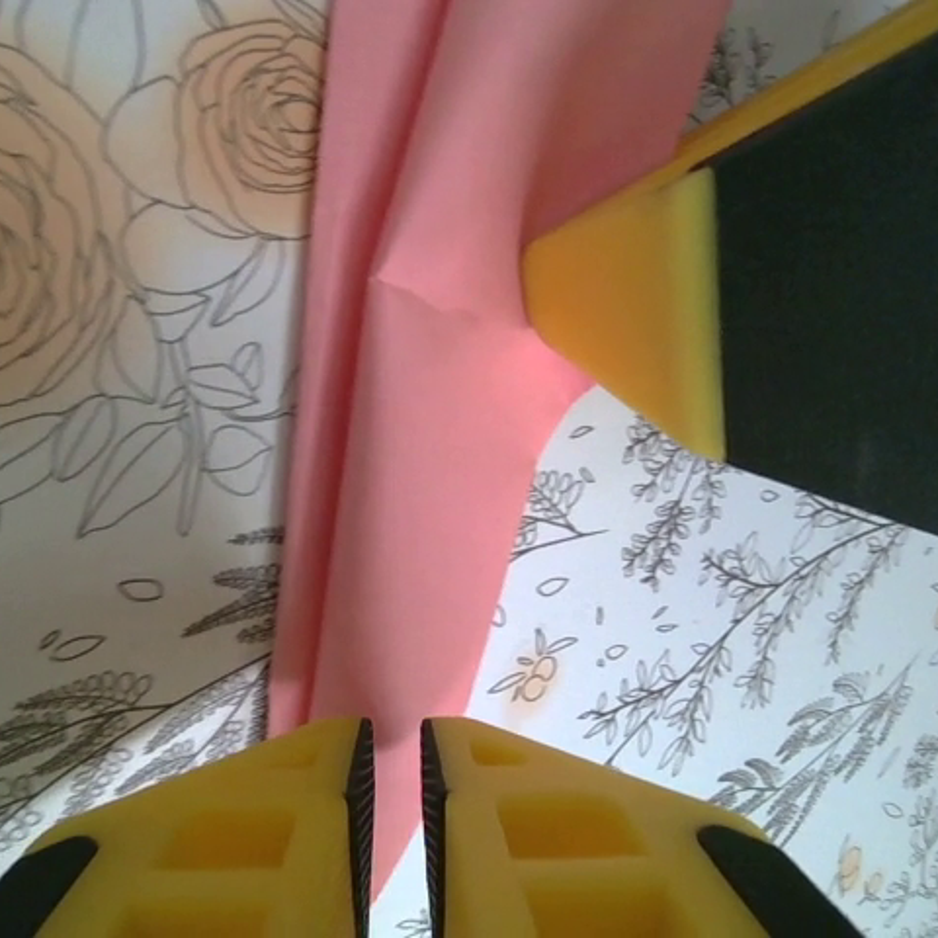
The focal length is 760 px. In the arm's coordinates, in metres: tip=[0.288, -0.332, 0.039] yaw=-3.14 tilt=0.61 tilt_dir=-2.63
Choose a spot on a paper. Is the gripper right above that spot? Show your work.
Paper: pixel (417, 391)
Where the gripper would land: (329, 690)
Error right in the image ≈ 0.014 m
Error up in the image ≈ 0.043 m
Image right, in the arm's axes = (cos(yaw), sin(yaw)) = (cos(-3.14), sin(-3.14)) = (-1.000, -0.002)
Image up, in the arm's axes = (-sin(yaw), cos(yaw)) = (0.002, -1.000)
Move = error right × image right + error up × image up = 0.014 × (-1.000, -0.002) + 0.043 × (0.002, -1.000) = (-0.014, -0.043) m
Target = tip + move = (0.288, -0.332) + (-0.014, -0.043) = (0.274, -0.375) m
Length of the move = √((-0.014)² + (-0.043)²) = 0.045 m
Lined up (within 0.02 m)? 0.045 ≥ 0.02, so no
